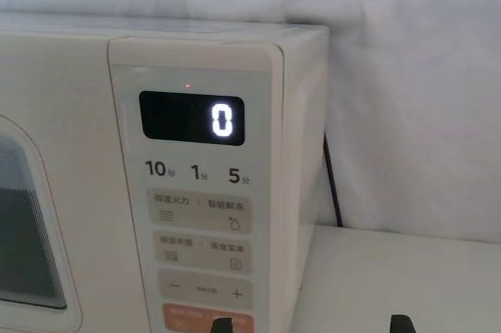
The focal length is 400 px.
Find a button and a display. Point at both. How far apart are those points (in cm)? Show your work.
Button: pixel (224, 291), depth ≈ 23.2 cm
Display: pixel (173, 116), depth ≈ 19.1 cm
Offset in the image plane ≈ 9.6 cm
Depth offset = 23.2 - 19.1 = 4.1 cm
Total distance = √(offset in the image plane² + depth offset²) = √(9.6² + 4.1²) = 10.4 cm
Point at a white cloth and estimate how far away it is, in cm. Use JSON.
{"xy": [469, 130], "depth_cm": 44.8}
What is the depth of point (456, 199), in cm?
48.8
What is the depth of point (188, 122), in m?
0.19
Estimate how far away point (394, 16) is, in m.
0.41
